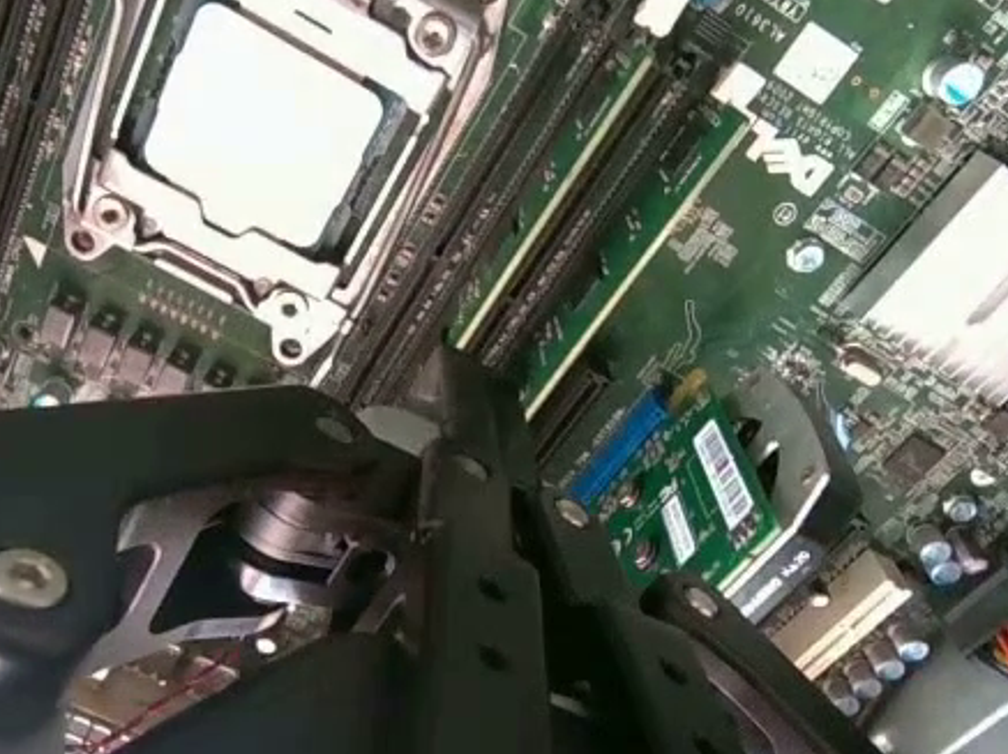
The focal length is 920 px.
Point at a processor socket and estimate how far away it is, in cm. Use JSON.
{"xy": [284, 88], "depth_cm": 19.1}
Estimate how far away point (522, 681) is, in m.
0.084
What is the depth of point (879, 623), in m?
0.266
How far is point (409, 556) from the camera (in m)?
0.108
